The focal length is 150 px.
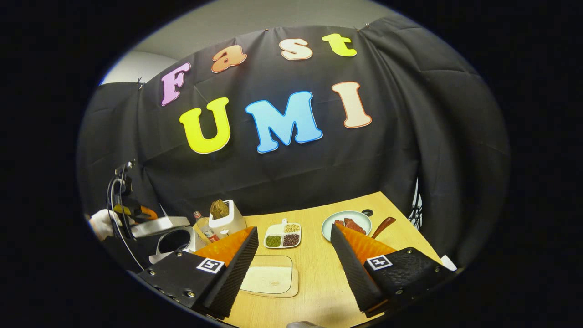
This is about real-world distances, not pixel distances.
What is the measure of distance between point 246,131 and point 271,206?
1.589 feet

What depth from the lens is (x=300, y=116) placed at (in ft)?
2.274

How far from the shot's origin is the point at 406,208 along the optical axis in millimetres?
739

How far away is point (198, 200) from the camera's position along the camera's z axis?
2.571 ft

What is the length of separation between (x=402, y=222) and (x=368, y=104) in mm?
700

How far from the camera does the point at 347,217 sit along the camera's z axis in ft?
1.871

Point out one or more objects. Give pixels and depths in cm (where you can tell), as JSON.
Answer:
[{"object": "dark pot", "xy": [175, 239]}, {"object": "brown wooden handle", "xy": [384, 227], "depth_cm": 30.9}, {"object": "cooker", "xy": [227, 217], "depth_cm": 51.0}, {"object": "small bottle", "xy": [206, 229], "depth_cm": 49.1}]

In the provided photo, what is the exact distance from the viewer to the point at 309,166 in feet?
2.491

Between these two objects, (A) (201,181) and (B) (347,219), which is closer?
(B) (347,219)

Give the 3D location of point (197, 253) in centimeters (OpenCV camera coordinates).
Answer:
(-7.1, 7.3, 7.3)

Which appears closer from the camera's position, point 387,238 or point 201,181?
point 387,238

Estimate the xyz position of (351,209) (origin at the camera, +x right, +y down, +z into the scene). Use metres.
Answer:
(0.285, 0.229, 0.635)

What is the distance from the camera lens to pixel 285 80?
0.641m

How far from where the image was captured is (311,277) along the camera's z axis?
33.0cm

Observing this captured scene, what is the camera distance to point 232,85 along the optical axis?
62.9cm

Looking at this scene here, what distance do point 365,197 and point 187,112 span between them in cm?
113.8

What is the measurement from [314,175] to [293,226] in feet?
1.064

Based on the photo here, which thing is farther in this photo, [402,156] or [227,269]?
[402,156]
